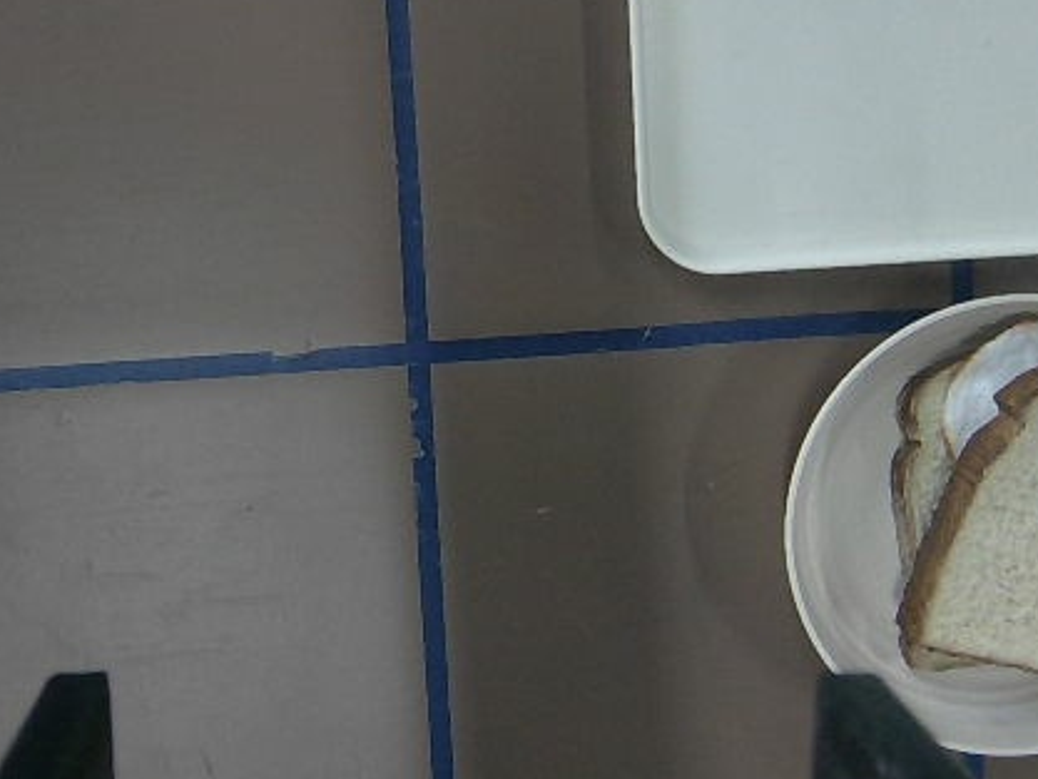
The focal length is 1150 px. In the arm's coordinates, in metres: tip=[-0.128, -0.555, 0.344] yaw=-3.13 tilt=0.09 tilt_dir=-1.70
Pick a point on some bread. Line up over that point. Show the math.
Bread: pixel (1031, 576)
Spot straight below the gripper: (390, 403)
Error right in the image ≈ 0.265 m
Error up in the image ≈ -0.074 m
Image right, in the arm's axes = (cos(yaw), sin(yaw)) = (cos(-3.13), sin(-3.13)) = (-1.000, -0.012)
Image up, in the arm's axes = (-sin(yaw), cos(yaw)) = (0.012, -1.000)
Move = error right * image right + error up * image up = 0.265 * (-1.000, -0.012) + (-0.074) * (0.012, -1.000) = (-0.266, 0.071) m
Goal = tip + move = (-0.128, -0.555) + (-0.266, 0.071) = (-0.394, -0.484) m
Distance to move = sqrt((-0.266)^2 + 0.071^2) = 0.275 m
Lined up already (within 0.02 m)? 0.275 >= 0.02, so no
